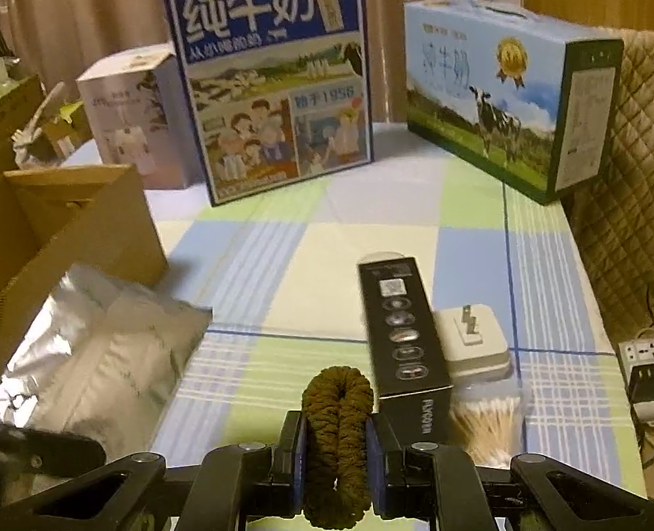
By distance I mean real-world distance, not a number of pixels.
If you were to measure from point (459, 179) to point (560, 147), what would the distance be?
0.14m

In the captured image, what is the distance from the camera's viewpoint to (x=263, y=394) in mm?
377

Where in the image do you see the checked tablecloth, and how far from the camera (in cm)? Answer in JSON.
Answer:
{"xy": [284, 261], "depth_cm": 51.0}

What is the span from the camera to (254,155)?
58.9 centimetres

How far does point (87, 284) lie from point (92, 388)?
0.06m

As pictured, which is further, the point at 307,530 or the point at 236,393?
the point at 236,393

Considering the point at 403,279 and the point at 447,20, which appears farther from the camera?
the point at 447,20

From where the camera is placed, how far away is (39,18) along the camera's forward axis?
5.057 feet

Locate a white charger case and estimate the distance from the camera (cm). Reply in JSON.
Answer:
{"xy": [471, 343], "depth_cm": 36.0}

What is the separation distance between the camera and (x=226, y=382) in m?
0.39

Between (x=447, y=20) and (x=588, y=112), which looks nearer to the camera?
(x=588, y=112)

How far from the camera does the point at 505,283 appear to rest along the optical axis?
0.45 metres

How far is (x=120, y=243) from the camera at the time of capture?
1.417ft

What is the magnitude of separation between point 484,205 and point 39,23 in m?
1.90

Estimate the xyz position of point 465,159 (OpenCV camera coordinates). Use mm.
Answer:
(186, -147, 642)

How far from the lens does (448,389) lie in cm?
27.1

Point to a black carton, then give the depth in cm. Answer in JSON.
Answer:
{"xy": [406, 340], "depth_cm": 30.2}

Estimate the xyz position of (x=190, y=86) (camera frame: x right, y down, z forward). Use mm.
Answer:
(-151, -202, 509)

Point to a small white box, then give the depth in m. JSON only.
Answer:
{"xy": [133, 117], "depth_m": 0.592}

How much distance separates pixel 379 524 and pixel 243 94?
0.46 m

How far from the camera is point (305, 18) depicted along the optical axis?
0.51 m

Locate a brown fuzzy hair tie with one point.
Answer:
(337, 445)
